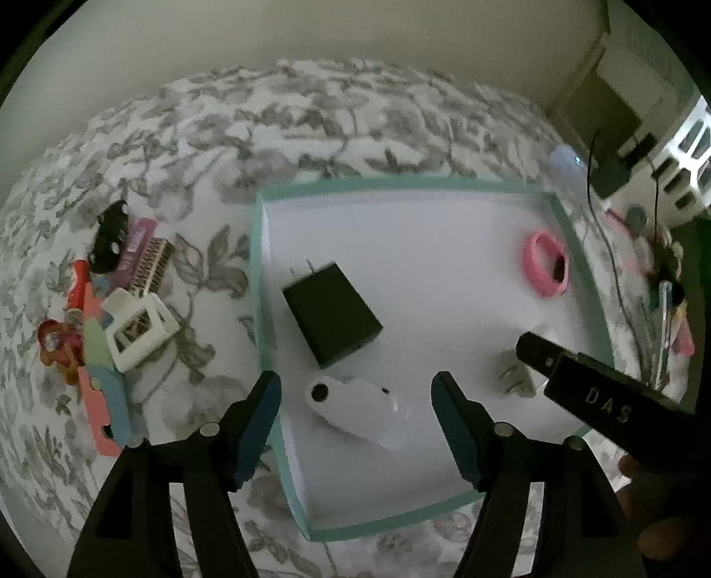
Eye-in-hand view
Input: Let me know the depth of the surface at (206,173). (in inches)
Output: Depth: 7.9 in.
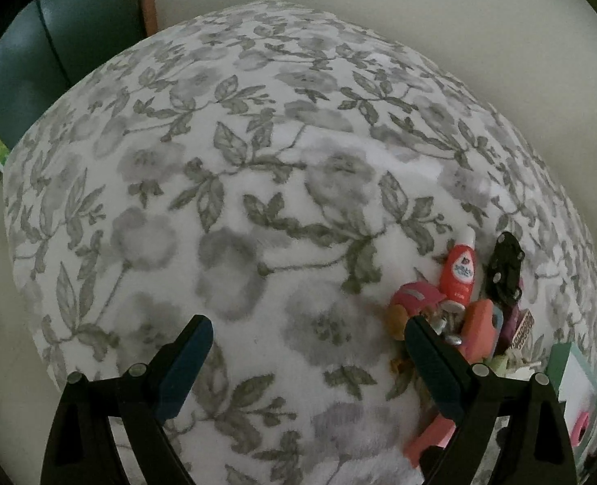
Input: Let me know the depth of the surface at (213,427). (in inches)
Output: Depth: 4.8 in.
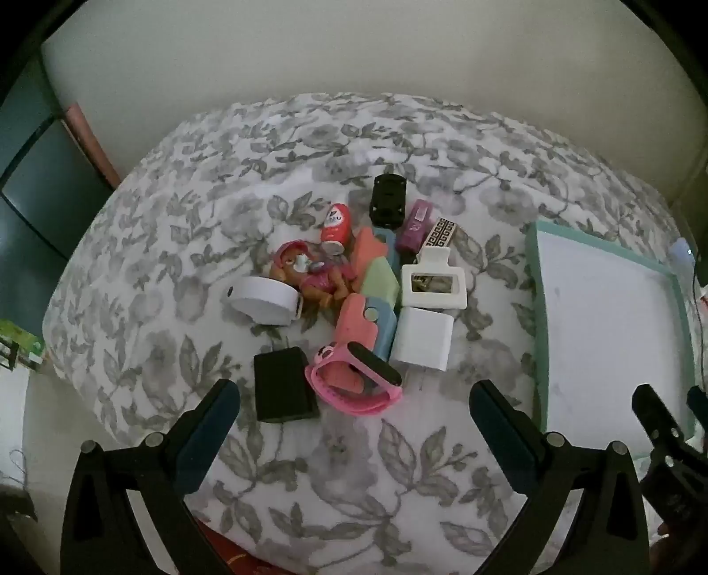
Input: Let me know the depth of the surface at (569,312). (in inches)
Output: Depth: 7.8 in.
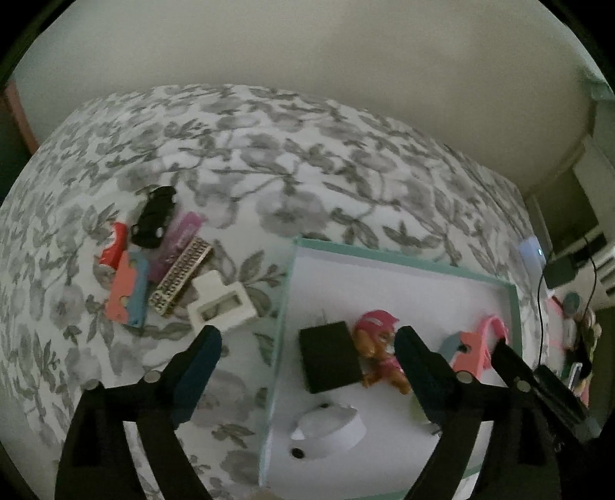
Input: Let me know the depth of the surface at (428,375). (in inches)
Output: Depth: 2.9 in.
